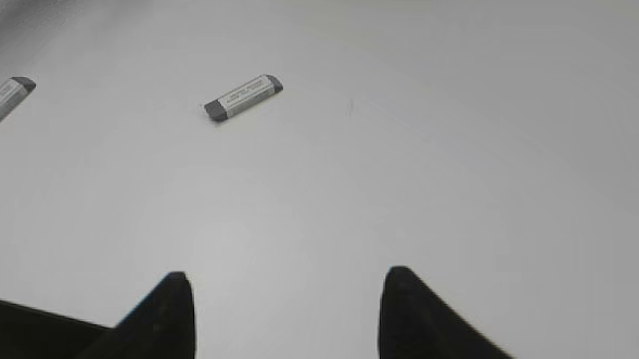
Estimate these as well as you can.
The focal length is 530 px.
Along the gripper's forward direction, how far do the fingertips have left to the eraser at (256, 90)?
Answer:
31.3 centimeters
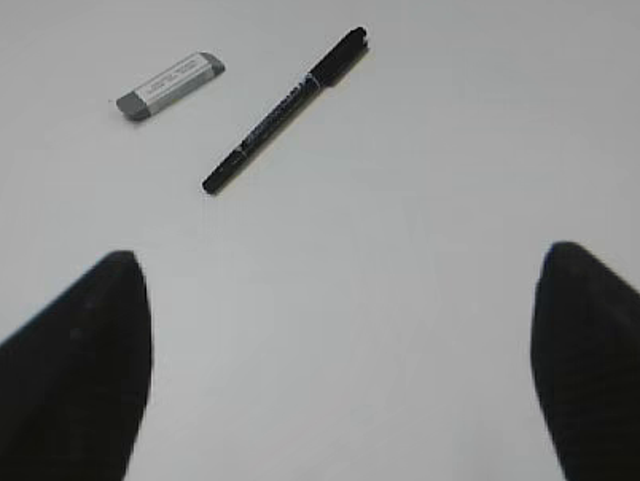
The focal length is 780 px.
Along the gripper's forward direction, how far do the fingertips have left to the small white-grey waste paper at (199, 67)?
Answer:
33.0 centimeters
